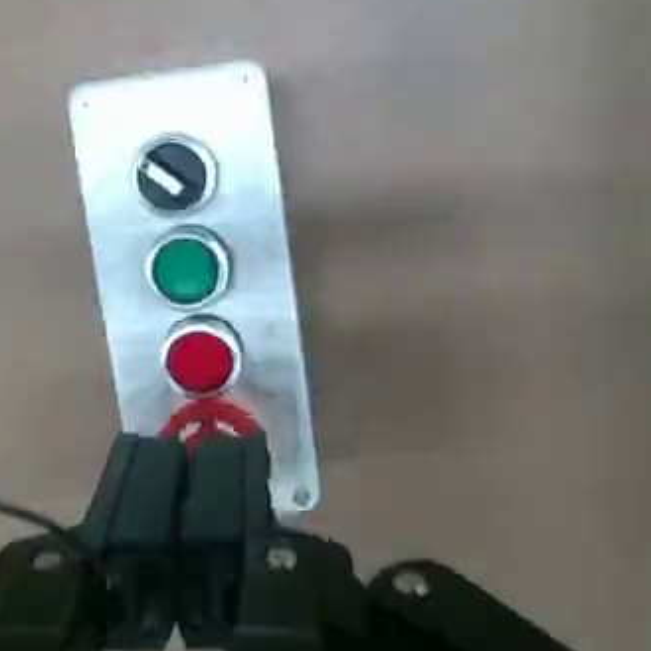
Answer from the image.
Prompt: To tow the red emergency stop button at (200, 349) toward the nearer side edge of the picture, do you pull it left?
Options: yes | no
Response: yes

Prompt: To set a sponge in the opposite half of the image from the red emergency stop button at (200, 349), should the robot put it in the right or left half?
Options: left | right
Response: right

